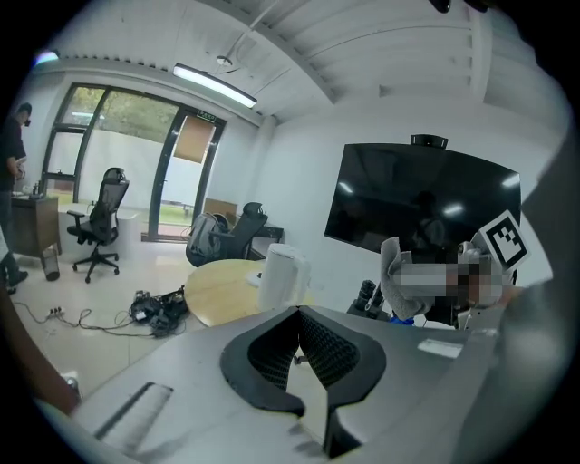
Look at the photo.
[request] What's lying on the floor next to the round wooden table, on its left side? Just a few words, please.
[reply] A pile of black cables and gear
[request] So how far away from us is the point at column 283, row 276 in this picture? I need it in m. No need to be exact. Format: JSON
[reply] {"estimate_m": 0.4}
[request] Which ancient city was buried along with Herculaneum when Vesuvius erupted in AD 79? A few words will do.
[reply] The Roman city of Pompeii
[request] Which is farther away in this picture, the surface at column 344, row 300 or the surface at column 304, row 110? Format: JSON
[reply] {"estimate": "surface at column 304, row 110"}
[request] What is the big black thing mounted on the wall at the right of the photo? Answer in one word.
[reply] Television
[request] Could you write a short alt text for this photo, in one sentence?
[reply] A fisheye view from a gripper in a bright white office with desk chairs, a round wooden table and glass doors.
